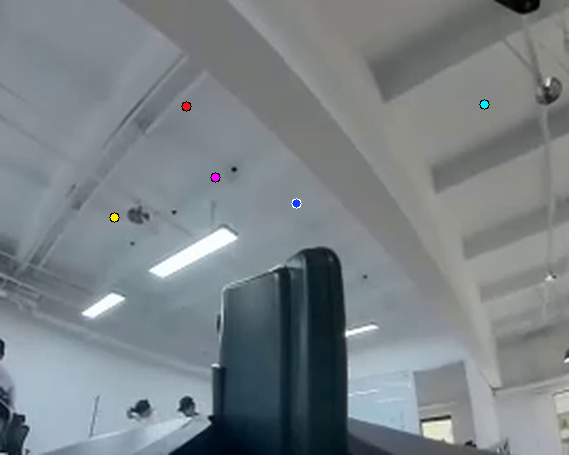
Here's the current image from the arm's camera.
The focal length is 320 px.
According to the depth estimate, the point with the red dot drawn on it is 2.58 m from the camera.
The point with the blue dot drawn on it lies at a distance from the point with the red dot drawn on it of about 1.61 m.
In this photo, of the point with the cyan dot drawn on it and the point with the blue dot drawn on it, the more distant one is the point with the blue dot drawn on it.
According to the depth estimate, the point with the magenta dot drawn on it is 3.26 m from the camera.
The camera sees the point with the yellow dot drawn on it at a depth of 3.65 m.
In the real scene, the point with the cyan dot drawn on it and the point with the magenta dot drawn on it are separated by 2.72 m, point to point.
